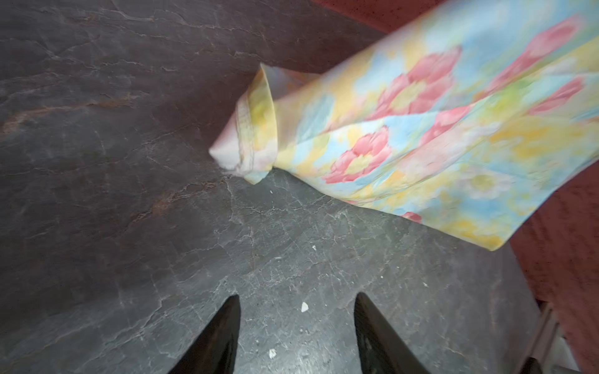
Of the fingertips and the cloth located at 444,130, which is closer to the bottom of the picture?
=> The fingertips.
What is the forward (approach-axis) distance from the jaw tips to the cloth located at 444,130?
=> 11.3 cm.
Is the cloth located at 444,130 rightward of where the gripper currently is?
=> Yes.
